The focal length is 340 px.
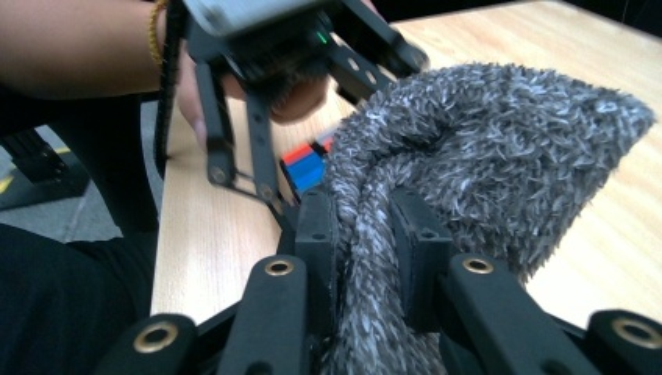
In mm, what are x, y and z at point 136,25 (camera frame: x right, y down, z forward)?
(-138, -115, 240)

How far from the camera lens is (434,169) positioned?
0.097 metres

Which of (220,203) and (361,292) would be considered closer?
(361,292)

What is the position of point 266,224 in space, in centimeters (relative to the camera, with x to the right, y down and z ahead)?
(-4.8, 2.7, 25.2)

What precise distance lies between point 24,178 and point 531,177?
1.545 meters

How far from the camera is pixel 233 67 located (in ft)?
0.484

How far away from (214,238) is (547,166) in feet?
0.708

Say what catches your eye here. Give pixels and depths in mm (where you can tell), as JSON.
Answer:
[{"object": "cube", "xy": [306, 166]}, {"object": "cloth", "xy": [483, 157], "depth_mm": 92}]

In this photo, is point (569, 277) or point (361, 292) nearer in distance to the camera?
point (361, 292)

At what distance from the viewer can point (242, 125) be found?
34.1cm

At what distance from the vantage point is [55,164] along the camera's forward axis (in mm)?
1149

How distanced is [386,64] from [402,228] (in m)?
0.114

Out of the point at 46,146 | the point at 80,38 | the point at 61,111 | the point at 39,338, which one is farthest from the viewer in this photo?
the point at 46,146

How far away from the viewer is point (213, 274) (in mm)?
225

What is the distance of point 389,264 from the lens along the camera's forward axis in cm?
8.3

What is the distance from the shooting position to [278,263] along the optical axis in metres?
0.068

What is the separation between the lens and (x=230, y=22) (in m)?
0.096

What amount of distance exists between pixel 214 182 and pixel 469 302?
120 millimetres
